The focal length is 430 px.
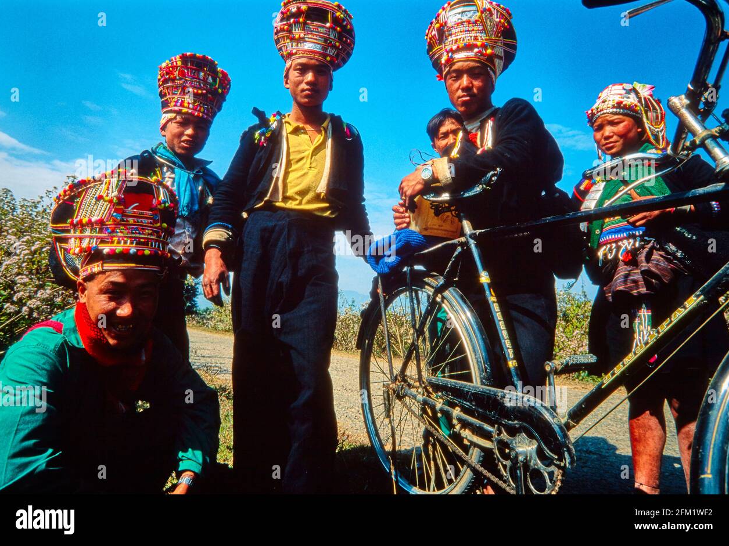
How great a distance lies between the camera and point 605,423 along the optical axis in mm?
4591

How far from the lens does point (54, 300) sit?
131 inches

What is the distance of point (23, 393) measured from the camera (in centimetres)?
143

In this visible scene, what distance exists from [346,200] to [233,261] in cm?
73

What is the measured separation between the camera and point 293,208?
2.38m

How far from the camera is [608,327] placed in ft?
7.80

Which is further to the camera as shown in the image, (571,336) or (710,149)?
(571,336)

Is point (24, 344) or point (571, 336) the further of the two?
point (571, 336)

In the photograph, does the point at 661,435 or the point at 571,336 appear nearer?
the point at 661,435

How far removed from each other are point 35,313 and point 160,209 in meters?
2.18

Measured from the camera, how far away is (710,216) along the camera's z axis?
1.76 meters

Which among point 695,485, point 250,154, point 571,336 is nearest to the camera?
point 695,485

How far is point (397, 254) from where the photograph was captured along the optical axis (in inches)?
105

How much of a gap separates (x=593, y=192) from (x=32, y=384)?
2623 millimetres

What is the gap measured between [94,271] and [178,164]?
122 centimetres

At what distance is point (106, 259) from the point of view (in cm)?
170

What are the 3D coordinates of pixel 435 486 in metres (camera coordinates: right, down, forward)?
(0.43, 1.28, 2.59)

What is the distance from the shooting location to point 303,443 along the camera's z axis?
2.18 metres

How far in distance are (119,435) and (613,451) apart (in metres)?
3.73

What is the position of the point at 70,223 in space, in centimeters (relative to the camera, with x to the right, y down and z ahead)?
(-120, -20, 177)

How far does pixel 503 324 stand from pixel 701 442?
2.93 feet

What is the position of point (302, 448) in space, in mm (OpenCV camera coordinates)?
(-312, 881, 2177)

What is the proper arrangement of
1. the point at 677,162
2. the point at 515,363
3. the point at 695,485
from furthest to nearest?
the point at 515,363
the point at 677,162
the point at 695,485
